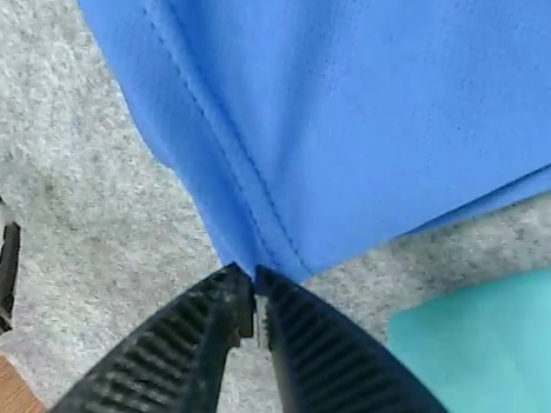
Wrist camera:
<question>The surface at [378, 291] vs the surface at [292, 44]: is the first one nearer the camera? Yes or no?</question>
<answer>no</answer>
<question>The surface at [489, 244] vs the surface at [545, 80]: is the first one nearer the camera? Yes or no?</question>
<answer>no</answer>
<question>The surface at [167, 348] vs the surface at [249, 355]: is the first one nearer the camera? Yes or no?</question>
<answer>yes</answer>
